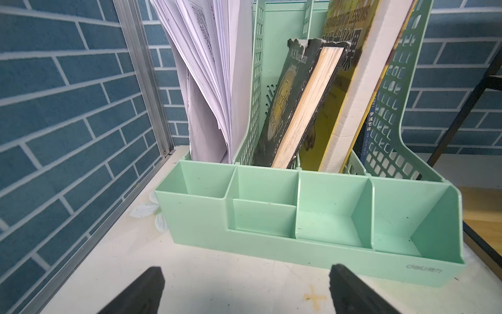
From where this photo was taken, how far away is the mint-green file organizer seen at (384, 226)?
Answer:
23.6 centimetres
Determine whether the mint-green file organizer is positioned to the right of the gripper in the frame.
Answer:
Yes
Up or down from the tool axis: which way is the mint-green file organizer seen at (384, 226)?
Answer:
Down
